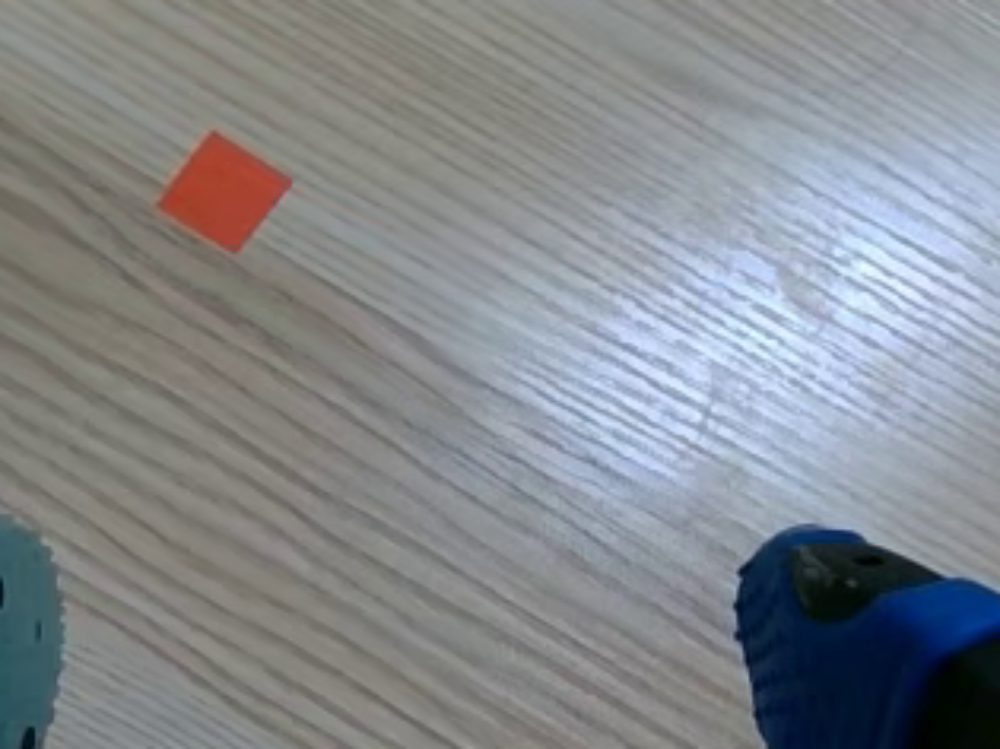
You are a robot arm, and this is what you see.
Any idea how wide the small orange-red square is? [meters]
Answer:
0.019 meters
